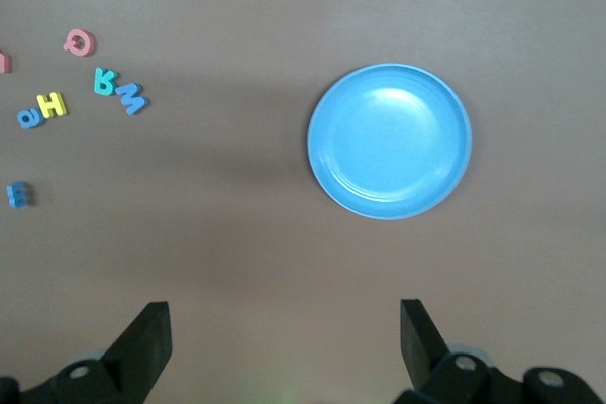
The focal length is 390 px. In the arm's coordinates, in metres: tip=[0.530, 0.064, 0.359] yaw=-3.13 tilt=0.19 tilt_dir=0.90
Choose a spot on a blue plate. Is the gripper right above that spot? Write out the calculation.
Blue plate: at (389, 131)
Going straight down, the gripper lands at: (333, 138)
Gap right in the picture: about 0.070 m
Gap up in the picture: about 0.009 m
Picture right, in the arm's axes = (cos(yaw), sin(yaw)) = (cos(-3.13), sin(-3.13)) = (-1.000, -0.012)
Picture up, in the arm's axes = (-sin(yaw), cos(yaw)) = (0.012, -1.000)
Move = gap right * picture right + gap up * picture up = 0.070 * (-1.000, -0.012) + 0.009 * (0.012, -1.000) = (-0.070, -0.010) m
Goal = tip + move = (0.530, 0.064) + (-0.070, -0.010) = (0.460, 0.054) m
Length of the move = sqrt((-0.070)^2 + (-0.010)^2) = 0.071 m
Lined up (within 0.02 m)? 0.071 >= 0.02, so no
